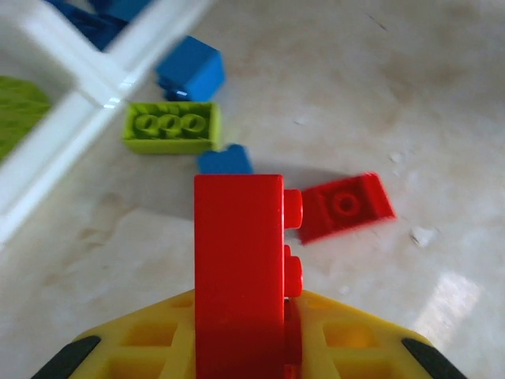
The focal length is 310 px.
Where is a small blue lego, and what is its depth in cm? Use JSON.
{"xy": [225, 160], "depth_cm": 19.1}
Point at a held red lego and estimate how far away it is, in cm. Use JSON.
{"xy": [238, 260], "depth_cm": 6.8}
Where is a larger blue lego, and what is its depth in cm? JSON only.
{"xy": [189, 71], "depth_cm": 21.6}
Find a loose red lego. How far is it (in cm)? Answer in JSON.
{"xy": [347, 207], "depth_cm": 19.1}
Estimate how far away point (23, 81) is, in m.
0.23
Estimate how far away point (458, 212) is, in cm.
20.5
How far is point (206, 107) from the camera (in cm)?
21.8
